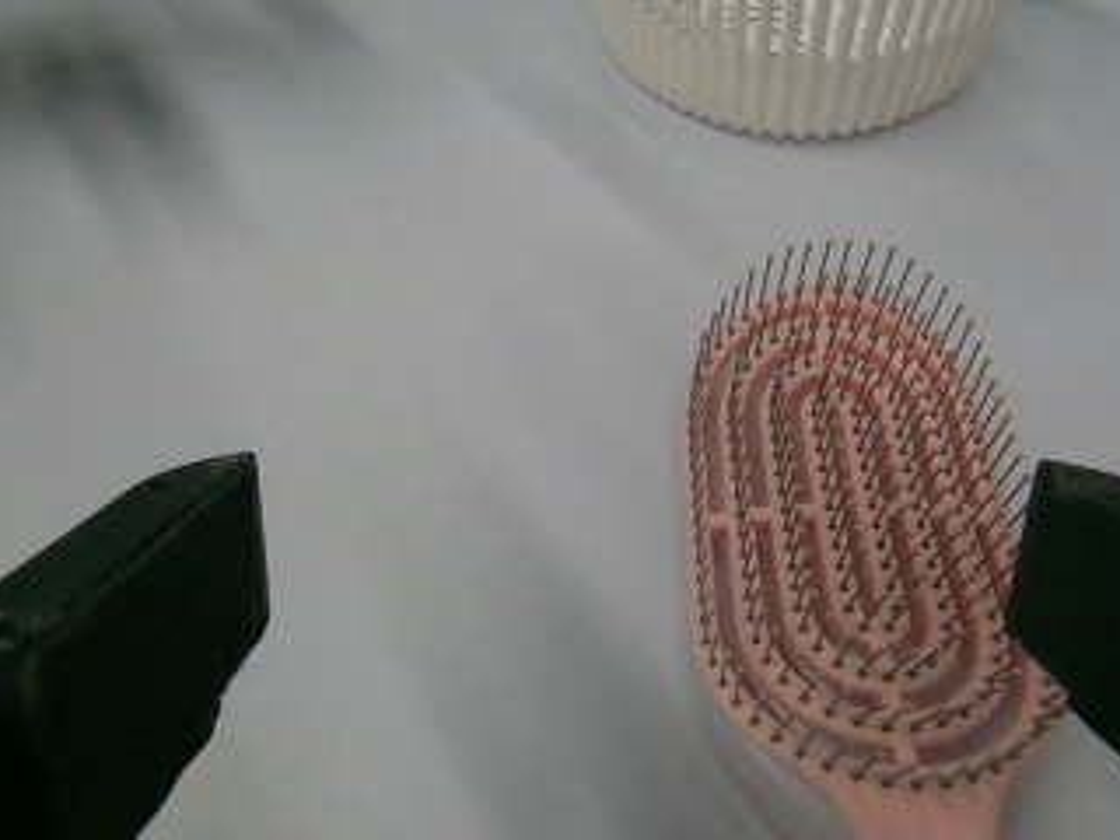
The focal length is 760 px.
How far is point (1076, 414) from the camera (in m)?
0.18
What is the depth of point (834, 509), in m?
0.17
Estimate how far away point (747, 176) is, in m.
0.25
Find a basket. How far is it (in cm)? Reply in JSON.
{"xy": [796, 61], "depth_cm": 23.1}
